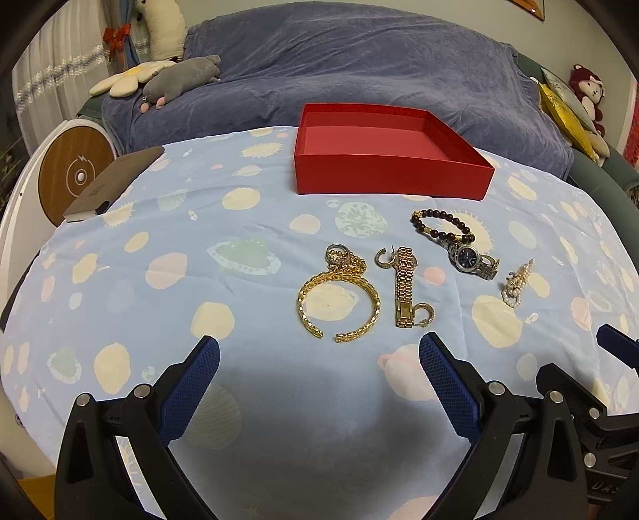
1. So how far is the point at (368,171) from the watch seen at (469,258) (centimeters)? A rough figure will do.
13 centimeters
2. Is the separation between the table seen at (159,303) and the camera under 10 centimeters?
No
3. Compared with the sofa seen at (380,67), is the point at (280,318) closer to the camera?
Yes
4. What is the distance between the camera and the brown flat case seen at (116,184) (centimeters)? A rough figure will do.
30 centimeters
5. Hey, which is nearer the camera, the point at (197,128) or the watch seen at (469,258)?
The watch seen at (469,258)
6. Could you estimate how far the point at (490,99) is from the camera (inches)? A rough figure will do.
30 inches
